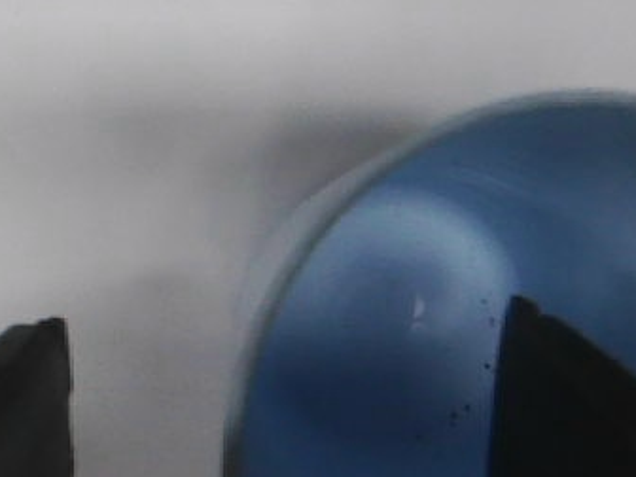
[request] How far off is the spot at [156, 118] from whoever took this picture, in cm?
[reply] 16.7 cm
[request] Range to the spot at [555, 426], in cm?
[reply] 10.7 cm
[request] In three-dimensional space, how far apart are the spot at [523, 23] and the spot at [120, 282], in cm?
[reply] 9.1 cm
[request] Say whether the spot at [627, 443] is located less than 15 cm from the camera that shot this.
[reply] yes
